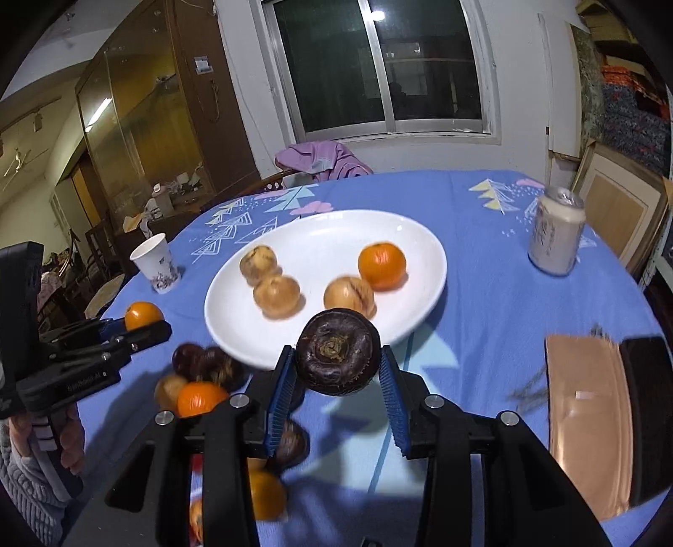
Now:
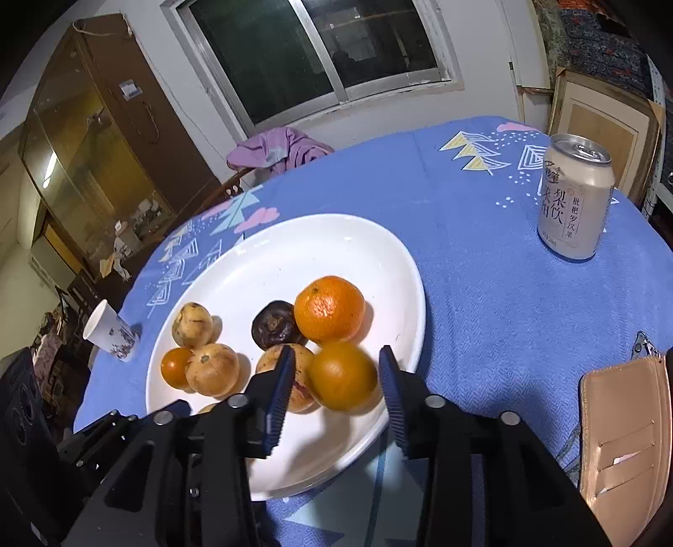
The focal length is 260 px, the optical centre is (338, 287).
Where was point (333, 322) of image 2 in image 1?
[384, 268]
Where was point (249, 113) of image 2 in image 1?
[303, 120]
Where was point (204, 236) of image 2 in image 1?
[258, 212]
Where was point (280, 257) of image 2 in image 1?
[338, 234]
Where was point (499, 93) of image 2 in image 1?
[531, 154]
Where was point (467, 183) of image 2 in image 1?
[483, 216]
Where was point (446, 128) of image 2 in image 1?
[476, 174]
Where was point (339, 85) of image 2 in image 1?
[391, 115]
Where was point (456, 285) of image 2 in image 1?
[465, 273]
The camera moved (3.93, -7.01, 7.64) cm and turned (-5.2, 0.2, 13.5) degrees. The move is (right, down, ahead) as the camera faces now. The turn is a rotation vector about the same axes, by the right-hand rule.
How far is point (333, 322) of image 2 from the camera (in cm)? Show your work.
Same point in image 1: (384, 268)
Lens distortion: small
Corrected for the turn = (384, 268) rotated by (5.2, -0.2, -13.5) degrees = (375, 234)
Parallax in y = 234 - 322 = -88 px
Pixels from centre = 234 - 287 = -53 px
Depth = (focal length * move down - pixels from centre * move ahead) / parallax = (260 * (-7.01) - (-53) * 7.64) / (-88) = (-1822.6 - (-404.92)) / (-88) = -1417.68 / (-88) = 16.1 cm
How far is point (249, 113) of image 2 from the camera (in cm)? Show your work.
Same point in image 1: (303, 120)
Lens distortion: too large to triangulate
Depth by eye ~ 114.7 cm
